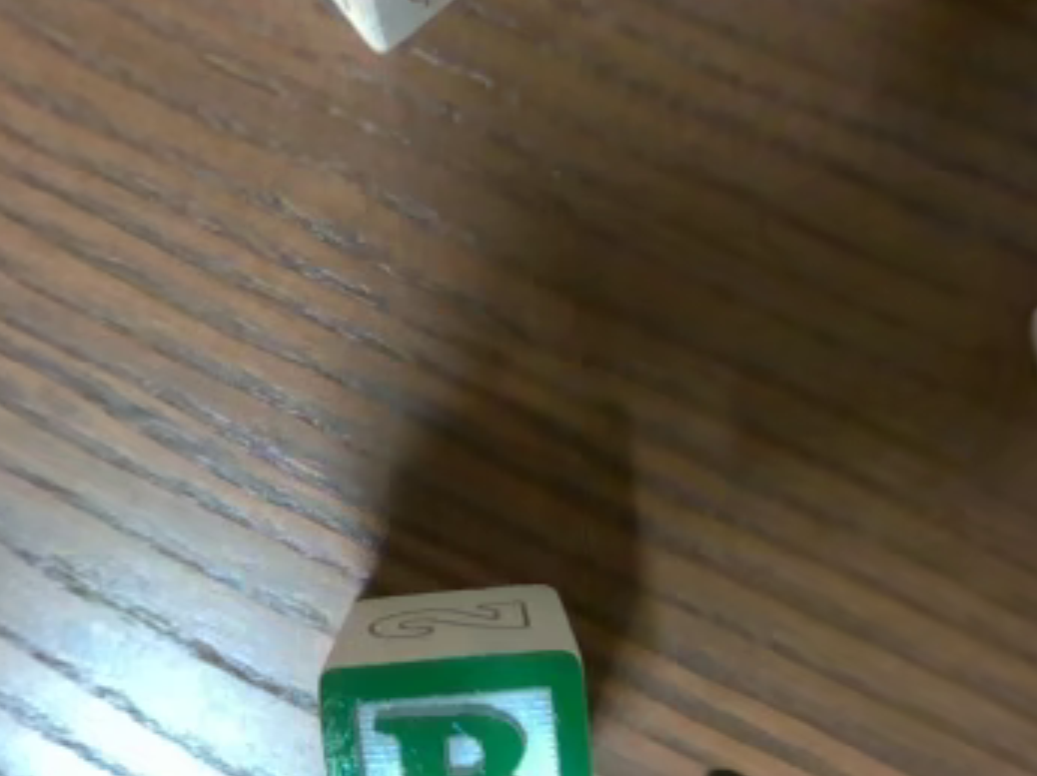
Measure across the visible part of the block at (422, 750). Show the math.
True size ≈ 2.9 cm
Opposite edges: (328, 758), (584, 737)
Size in the image = √((584 − 328)² + (758 − 737)²) = 257 px
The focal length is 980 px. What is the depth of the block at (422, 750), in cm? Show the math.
Depth = focal length × true size ÷ size in the image = 980 × 2.9 ÷ 257 = 11.1 cm
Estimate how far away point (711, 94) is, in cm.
12.6
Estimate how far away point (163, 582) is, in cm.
14.4
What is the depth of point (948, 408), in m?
0.129
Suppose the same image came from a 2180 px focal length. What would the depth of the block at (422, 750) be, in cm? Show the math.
Depth = focal length × true size ÷ size in the image = 2180 × 2.9 ÷ 257 = 24.6 cm
